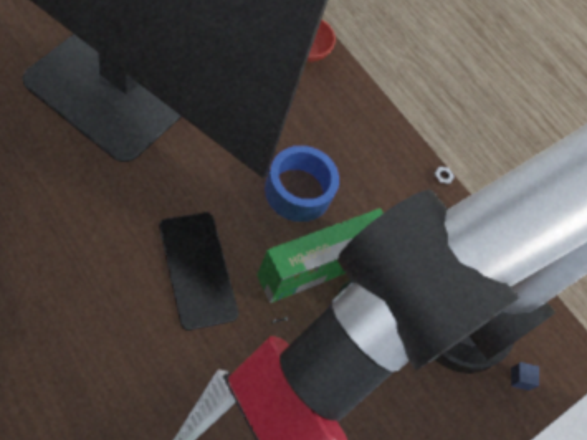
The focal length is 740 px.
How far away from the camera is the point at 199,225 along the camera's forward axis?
1006 millimetres

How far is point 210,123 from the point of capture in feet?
3.152

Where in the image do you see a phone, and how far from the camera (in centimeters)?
(197, 272), 97.5 centimeters

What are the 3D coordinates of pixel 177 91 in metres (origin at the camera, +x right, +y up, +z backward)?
(-0.153, 0.169, -0.956)

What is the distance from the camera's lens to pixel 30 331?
90.3cm

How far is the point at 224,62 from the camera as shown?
0.846 metres

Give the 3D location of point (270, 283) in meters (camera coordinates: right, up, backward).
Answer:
(-0.031, -0.082, -0.958)

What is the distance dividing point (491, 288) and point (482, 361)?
432mm

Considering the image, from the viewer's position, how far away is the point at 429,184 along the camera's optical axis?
1.125 m

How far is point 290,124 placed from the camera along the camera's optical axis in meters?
1.122

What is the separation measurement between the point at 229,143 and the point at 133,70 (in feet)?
0.561

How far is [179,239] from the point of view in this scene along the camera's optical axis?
991 mm

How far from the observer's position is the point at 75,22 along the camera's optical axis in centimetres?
99.4
